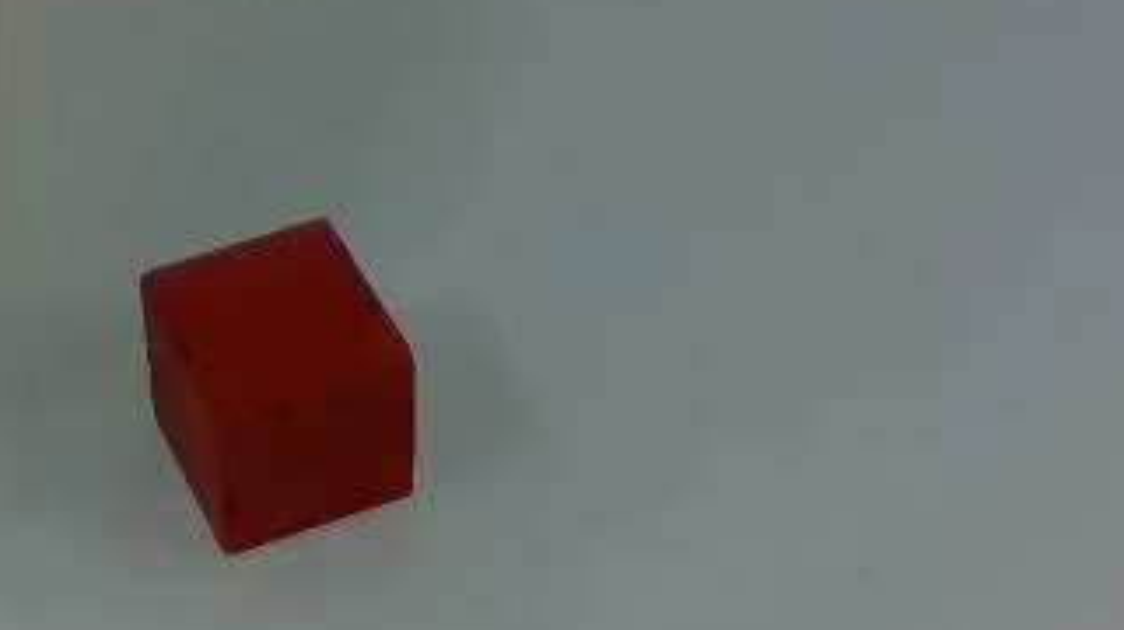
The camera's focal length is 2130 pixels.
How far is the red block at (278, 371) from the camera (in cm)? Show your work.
True span ≈ 6.8 cm
Edge pixels: (236, 246), (330, 521)
Span in the image = √((330 - 236)² + (521 - 246)²) = 291 px
Depth = focal length × true span / span in the image = 2130 × 6.8 / 291 = 49.8 cm
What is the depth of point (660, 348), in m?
0.54
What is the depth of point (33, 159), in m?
0.59
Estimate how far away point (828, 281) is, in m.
0.55
